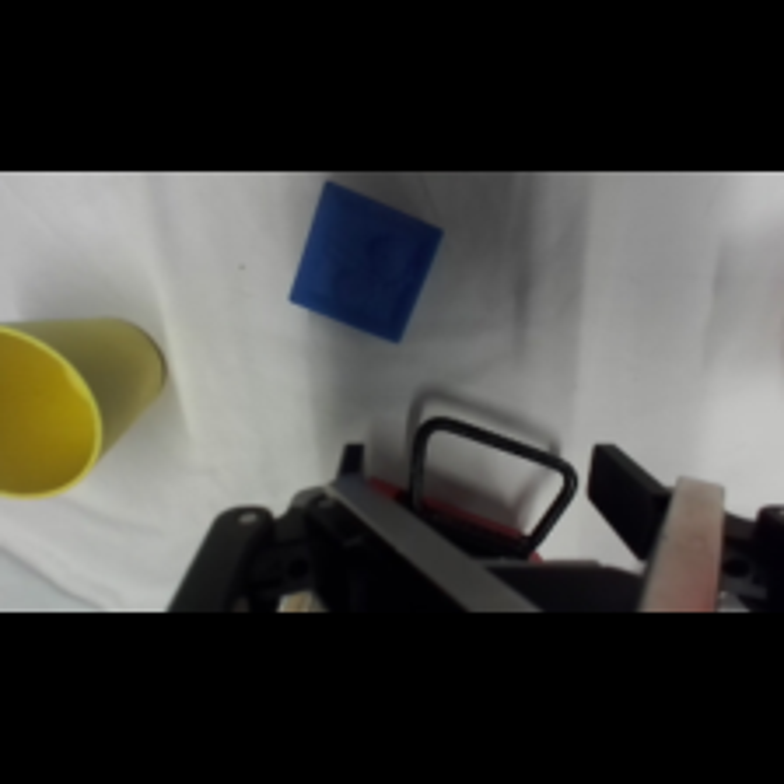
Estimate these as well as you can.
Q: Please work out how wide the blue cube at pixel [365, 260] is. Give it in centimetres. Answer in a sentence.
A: From the image, the width of the blue cube at pixel [365, 260] is estimated at 5.6cm.
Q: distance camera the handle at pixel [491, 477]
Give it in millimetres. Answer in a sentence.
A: Relative to the camera, the handle at pixel [491, 477] sits at a depth of 286mm.
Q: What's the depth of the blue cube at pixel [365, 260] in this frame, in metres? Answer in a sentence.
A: Relative to the camera, the blue cube at pixel [365, 260] sits at a depth of 0.197m.
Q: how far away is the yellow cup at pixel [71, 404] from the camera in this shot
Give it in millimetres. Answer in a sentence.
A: Looking through the camera, the yellow cup at pixel [71, 404] is about 252mm away.
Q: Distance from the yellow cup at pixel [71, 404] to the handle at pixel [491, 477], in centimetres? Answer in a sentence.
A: As the crow flies, the handle at pixel [491, 477] to the yellow cup at pixel [71, 404] is 26.5cm.
